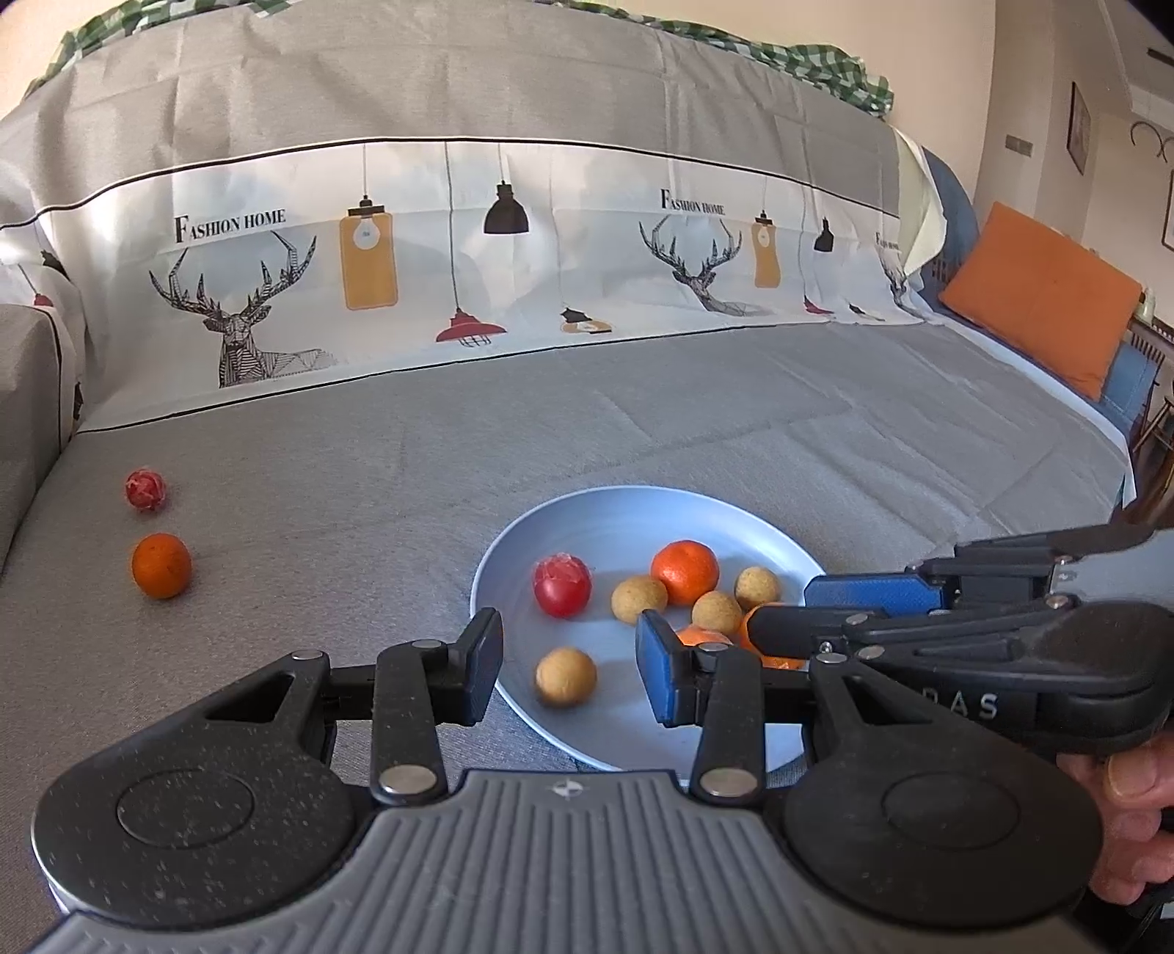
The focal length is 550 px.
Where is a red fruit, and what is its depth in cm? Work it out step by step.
Pixel: (560, 577)
Opposite edges: (562, 553), (562, 618)
Size in pixels = 618 - 553 = 65 px
Physical size: about 3.3 cm
Depth = focal length * physical size / size in pixels = 550 * 3.3 / 65 = 27.9 cm
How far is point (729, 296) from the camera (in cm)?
77.1
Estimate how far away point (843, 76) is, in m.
0.82
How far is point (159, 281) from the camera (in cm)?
42.2
